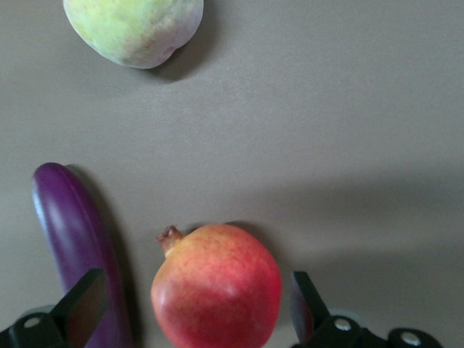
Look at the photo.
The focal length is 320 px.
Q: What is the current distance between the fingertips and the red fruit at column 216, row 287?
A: 1.0 cm
